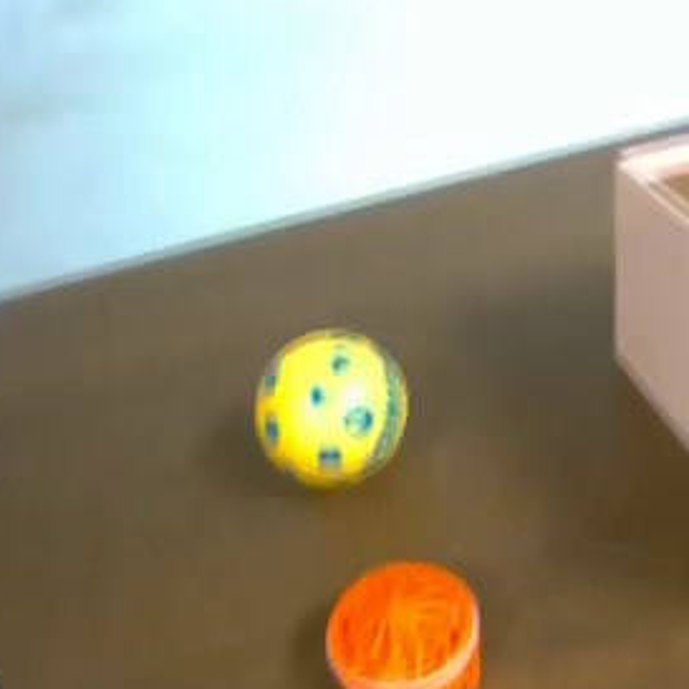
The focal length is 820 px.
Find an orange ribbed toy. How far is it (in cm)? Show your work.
Location: (402, 624)
Opposite edges: (326, 647), (478, 647)
Span in pixels = 478 - 326 = 152 px
Physical span ~ 5.1 cm
Depth = focal length * physical span / span in pixels = 820 * 5.1 / 152 = 27.5 cm
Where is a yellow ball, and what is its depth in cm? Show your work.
Location: (331, 402)
Opposite edges: (331, 331), (331, 485)
Span in pixels = 485 - 331 = 154 px
Physical span ~ 6.5 cm
Depth = focal length * physical span / span in pixels = 820 * 6.5 / 154 = 34.6 cm
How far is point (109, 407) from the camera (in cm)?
46.0
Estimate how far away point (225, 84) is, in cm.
55.0
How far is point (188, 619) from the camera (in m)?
0.328
